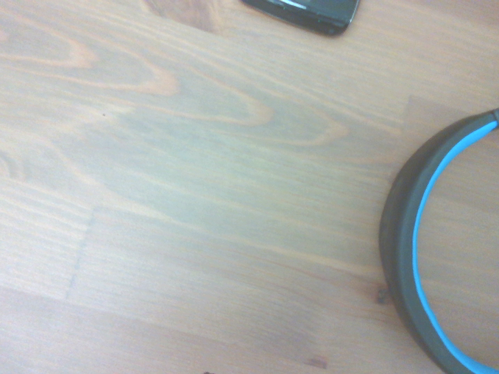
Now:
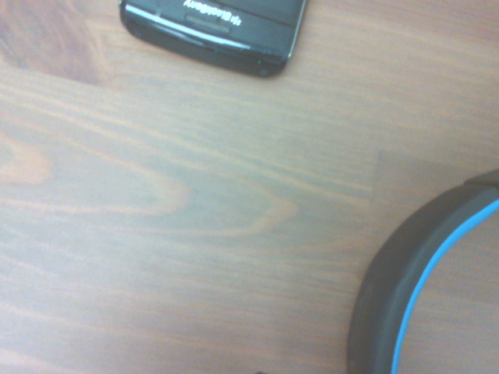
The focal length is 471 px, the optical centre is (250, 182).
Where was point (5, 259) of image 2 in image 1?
[144, 145]
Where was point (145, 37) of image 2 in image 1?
[251, 0]
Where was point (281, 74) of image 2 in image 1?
[342, 35]
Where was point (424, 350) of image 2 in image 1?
[435, 240]
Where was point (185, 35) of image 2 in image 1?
[279, 0]
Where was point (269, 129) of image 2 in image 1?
[331, 73]
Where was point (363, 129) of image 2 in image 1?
[398, 79]
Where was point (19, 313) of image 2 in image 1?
[151, 183]
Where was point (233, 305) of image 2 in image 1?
[298, 193]
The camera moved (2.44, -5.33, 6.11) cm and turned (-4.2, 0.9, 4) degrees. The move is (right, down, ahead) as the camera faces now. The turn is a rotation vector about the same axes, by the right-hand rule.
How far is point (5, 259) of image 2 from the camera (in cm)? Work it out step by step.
Same point in image 1: (144, 145)
Lens distortion: small
Without the rotation = (144, 145) rotated by (4.2, -0.9, -4) degrees = (132, 118)
Disparity in y = 118 - 259 = -141 px
Pixels from centre = 118 - 182 = -64 px
Depth = (focal length × move down - pixels from centre × move ahead) / disparity = (471 × (-5.33) - (-64) × 6.11) / (-141) = (-2510.43 - (-391.04)) / (-141) = -2119.39 / (-141) = 15.0 cm
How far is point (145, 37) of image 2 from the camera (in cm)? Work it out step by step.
Same point in image 1: (251, 0)
Lens distortion: small
Without the rotation = (251, 0) rotated by (4.2, -0.9, -4) degrees = (229, -40)
Disparity in x = 229 - 145 = 84 px
Pixels from centre = 229 - 250 = -21 px
Depth = (focal length × move right - pixels from centre × move ahead) / disparity = (471 × 2.44 - (-21) × 6.11) / 84 = (1149.24 - (-128.31)) / 84 = 1277.55 / 84 = 15.2 cm
